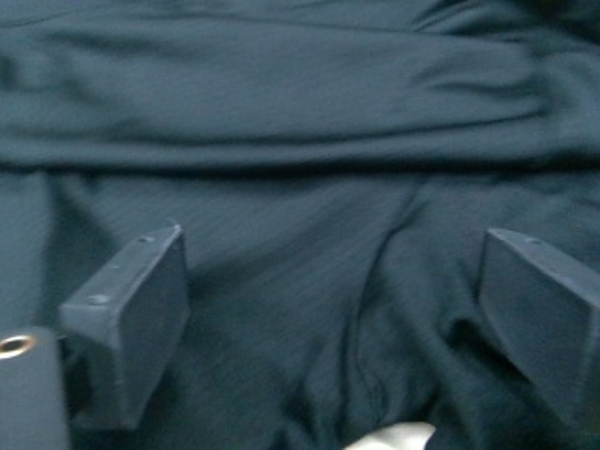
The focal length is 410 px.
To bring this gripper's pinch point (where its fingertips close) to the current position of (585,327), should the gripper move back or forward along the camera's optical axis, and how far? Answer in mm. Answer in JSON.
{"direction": "back", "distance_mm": 44}

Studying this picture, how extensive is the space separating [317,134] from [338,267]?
0.061 m

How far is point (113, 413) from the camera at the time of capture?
0.069 m

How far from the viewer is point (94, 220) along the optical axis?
180 mm

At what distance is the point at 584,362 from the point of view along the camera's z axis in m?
0.069

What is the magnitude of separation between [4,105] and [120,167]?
0.074 m

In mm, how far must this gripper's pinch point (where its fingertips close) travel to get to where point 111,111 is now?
141

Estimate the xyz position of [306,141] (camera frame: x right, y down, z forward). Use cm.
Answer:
(0.3, -3.8, 18.4)

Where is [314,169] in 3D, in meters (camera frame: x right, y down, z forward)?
(0.006, -0.025, 0.181)

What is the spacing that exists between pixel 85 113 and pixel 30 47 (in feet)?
0.201

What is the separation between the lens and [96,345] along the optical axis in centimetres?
6.7

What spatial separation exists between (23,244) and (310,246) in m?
0.122

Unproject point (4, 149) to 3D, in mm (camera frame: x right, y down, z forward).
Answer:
(-139, -36, 189)

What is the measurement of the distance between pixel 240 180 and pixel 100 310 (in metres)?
0.122

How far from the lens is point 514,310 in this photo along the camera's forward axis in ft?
0.285

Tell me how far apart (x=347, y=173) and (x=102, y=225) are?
111 mm

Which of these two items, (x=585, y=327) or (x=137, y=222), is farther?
(x=137, y=222)

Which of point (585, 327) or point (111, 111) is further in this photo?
point (111, 111)

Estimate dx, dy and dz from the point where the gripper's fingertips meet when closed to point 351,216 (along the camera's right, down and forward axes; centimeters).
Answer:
(1.4, -1.2, 6.2)

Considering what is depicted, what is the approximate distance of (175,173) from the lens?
185 mm

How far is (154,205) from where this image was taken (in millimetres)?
181

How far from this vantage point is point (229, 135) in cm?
18.5

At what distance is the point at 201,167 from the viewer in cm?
18.2
